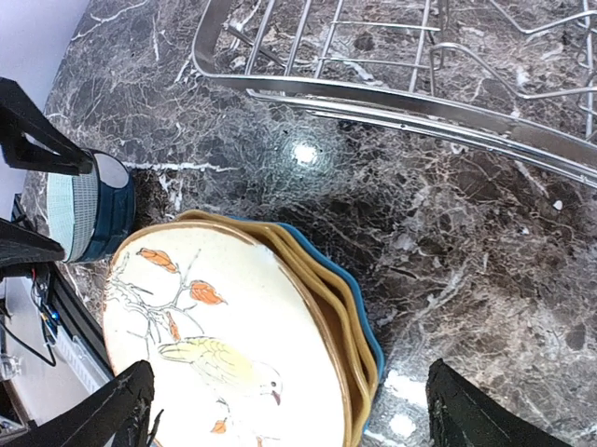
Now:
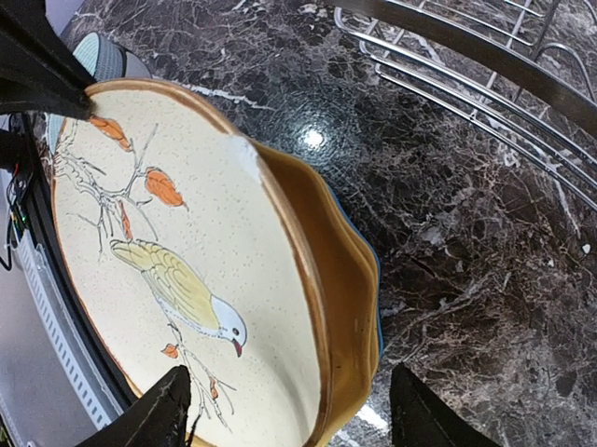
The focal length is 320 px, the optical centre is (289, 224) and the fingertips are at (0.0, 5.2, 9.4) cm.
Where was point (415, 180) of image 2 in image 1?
[374, 196]
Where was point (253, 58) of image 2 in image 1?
[204, 124]
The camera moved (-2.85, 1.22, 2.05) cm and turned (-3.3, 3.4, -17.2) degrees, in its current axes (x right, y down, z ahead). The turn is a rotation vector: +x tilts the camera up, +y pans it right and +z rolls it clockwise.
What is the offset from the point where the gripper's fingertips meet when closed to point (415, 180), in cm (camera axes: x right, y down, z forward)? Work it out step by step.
In image 1: (374, 196)
Lens distortion: too large to triangulate
Estimated depth: about 18.0 cm
Right of the camera: about 7.5 cm
Down from the camera: about -2.6 cm
Offset = (right, down, depth) - fingertips = (7.5, -2.6, 18.0) - (0.0, 5.2, 9.4) = (7.5, -7.8, 8.6) cm
Between the fingers? no
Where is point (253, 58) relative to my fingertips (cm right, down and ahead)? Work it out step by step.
In image 1: (204, 124)
Lens distortion: large, but it has little effect on this depth
With the camera's turn undone = (204, 124) rotated by (3.3, -3.4, 17.2) degrees = (219, 77)
Parallax in x = 219 - 253 = -34 px
Pixels from centre = 219 - 289 = -70 px
Depth = (focal length * move right - pixels from centre * move ahead) / parallax = (320 * (-2.85) - (-70) * 2.05) / (-34) = (-912 - (-143.5)) / (-34) = -768.5 / (-34) = 22.6 cm
Right of the camera: about -2.8 cm
Down from the camera: about -13.0 cm
Offset = (right, down, depth) - fingertips = (-2.8, -13.0, 22.6) - (0.0, 5.2, 9.4) = (-2.8, -18.2, 13.2) cm
Between the fingers? no
